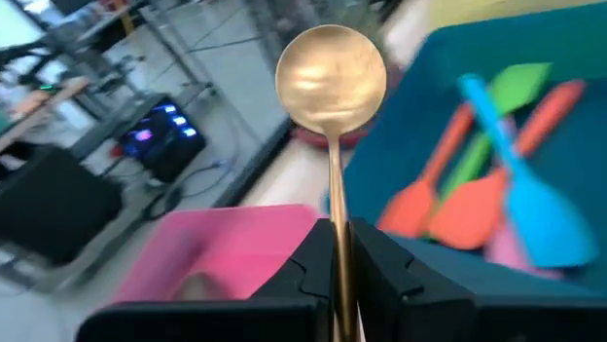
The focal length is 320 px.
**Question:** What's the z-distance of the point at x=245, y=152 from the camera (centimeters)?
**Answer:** roughly 221.4 centimeters

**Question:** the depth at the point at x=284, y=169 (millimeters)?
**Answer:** roughly 404 millimeters

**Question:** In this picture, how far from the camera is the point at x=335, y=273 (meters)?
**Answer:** roughly 0.078 meters

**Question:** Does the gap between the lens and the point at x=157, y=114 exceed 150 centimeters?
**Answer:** yes

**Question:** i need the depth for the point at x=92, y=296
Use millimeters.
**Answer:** roughly 1885 millimeters

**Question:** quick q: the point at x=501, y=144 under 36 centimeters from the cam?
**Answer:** yes

